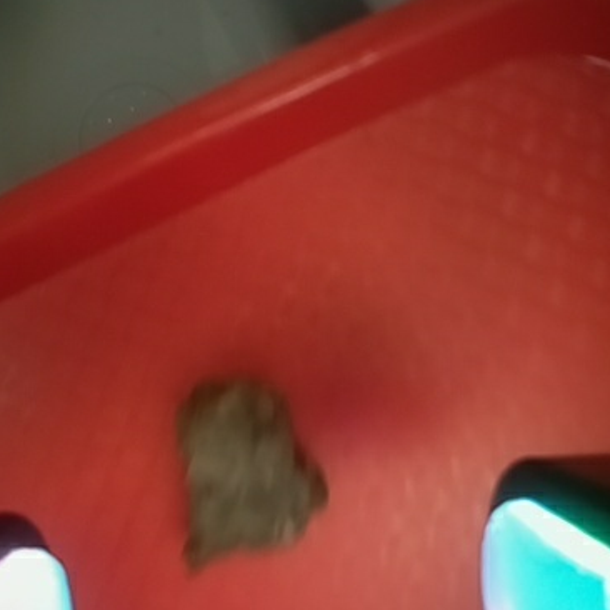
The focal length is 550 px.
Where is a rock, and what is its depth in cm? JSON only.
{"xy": [249, 470], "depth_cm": 12.7}
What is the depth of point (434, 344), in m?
0.129
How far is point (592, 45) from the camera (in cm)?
12.5
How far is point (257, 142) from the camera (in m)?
0.126
